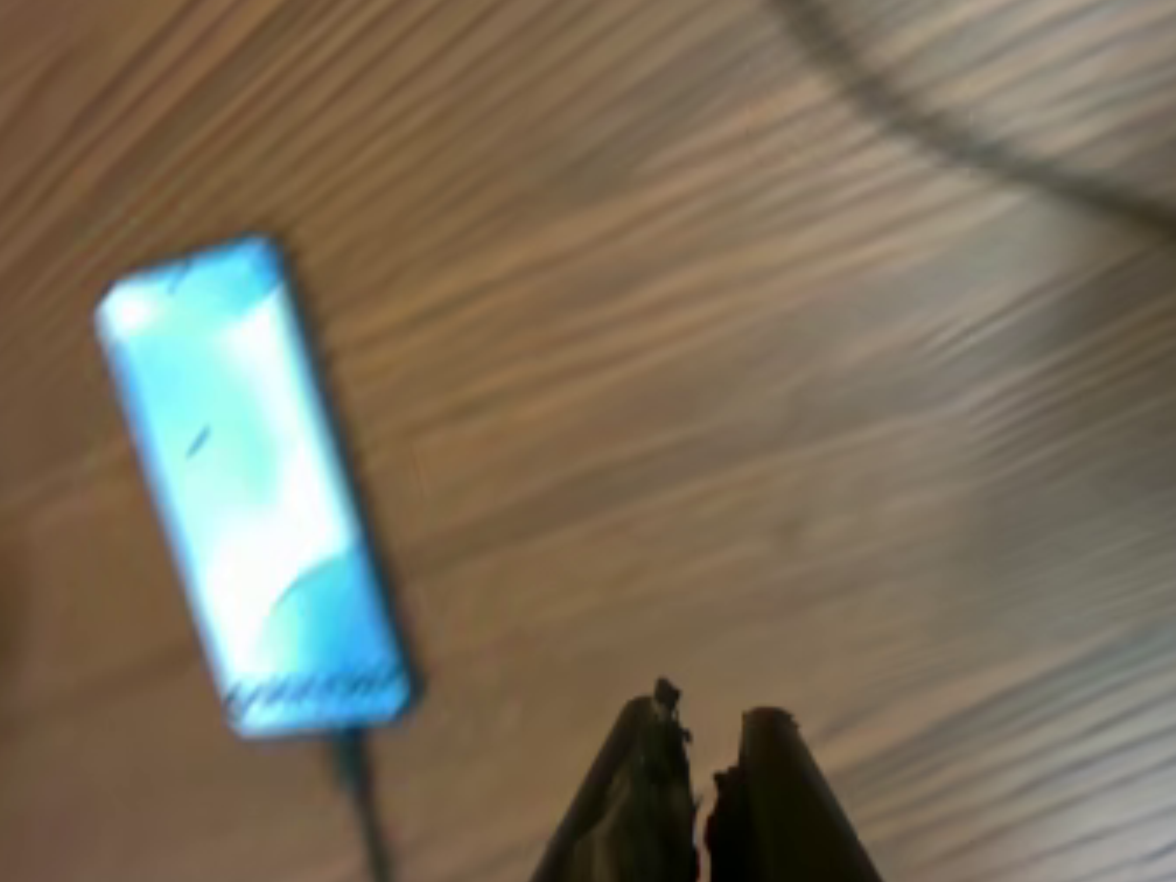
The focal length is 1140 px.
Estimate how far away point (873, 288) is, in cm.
29.9
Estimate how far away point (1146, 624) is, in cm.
29.3
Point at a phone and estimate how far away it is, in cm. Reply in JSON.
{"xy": [204, 344], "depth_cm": 35.8}
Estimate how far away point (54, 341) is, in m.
0.389
